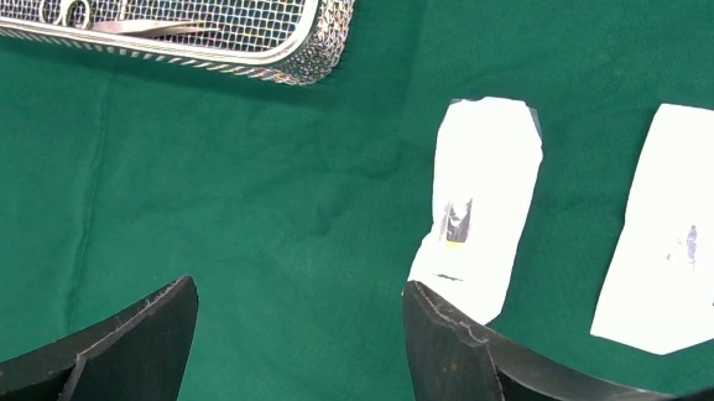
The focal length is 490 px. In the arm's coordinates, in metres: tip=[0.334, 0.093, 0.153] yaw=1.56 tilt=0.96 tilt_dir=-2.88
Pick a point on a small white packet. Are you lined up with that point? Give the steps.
Small white packet: pixel (489, 155)
Going straight down, the gripper lands at: (395, 271)
Error right in the image ≈ 0.051 m
Error up in the image ≈ 0.061 m
Image right, in the arm's axes = (cos(yaw), sin(yaw)) = (cos(1.56), sin(1.56)) = (0.011, 1.000)
Image up, in the arm's axes = (-sin(yaw), cos(yaw)) = (-1.000, 0.011)
Move = error right * image right + error up * image up = 0.051 * (0.011, 1.000) + 0.061 * (-1.000, 0.011) = (-0.060, 0.052) m
Target = tip + move = (0.334, 0.093) + (-0.060, 0.052) = (0.274, 0.145) m
Distance to move = sqrt((-0.060)^2 + 0.052^2) = 0.079 m
Lined up (within 0.02 m)? 0.079 >= 0.02, so no
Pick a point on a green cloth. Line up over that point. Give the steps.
Green cloth: pixel (93, 177)
Going straight down, the gripper lands at: (395, 271)
Error right in the image ≈ -0.225 m
Error up in the image ≈ 0.065 m
Image right, in the arm's axes = (cos(yaw), sin(yaw)) = (cos(1.56), sin(1.56)) = (0.011, 1.000)
Image up, in the arm's axes = (-sin(yaw), cos(yaw)) = (-1.000, 0.011)
Move = error right * image right + error up * image up = -0.225 * (0.011, 1.000) + 0.065 * (-1.000, 0.011) = (-0.067, -0.224) m
Target = tip + move = (0.334, 0.093) + (-0.067, -0.224) = (0.267, -0.131) m
Distance to move = sqrt((-0.067)^2 + (-0.224)^2) = 0.234 m
Lined up before moving (within 0.02 m)? 0.234 >= 0.02, so no
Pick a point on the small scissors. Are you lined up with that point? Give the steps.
Small scissors: pixel (61, 1)
Going straight down, the gripper lands at: (395, 271)
Error right in the image ≈ -0.245 m
Error up in the image ≈ 0.194 m
Image right, in the arm's axes = (cos(yaw), sin(yaw)) = (cos(1.56), sin(1.56)) = (0.011, 1.000)
Image up, in the arm's axes = (-sin(yaw), cos(yaw)) = (-1.000, 0.011)
Move = error right * image right + error up * image up = -0.245 * (0.011, 1.000) + 0.194 * (-1.000, 0.011) = (-0.197, -0.243) m
Target = tip + move = (0.334, 0.093) + (-0.197, -0.243) = (0.137, -0.150) m
Distance to move = sqrt((-0.197)^2 + (-0.243)^2) = 0.313 m
Lined up (within 0.02 m)? 0.313 >= 0.02, so no
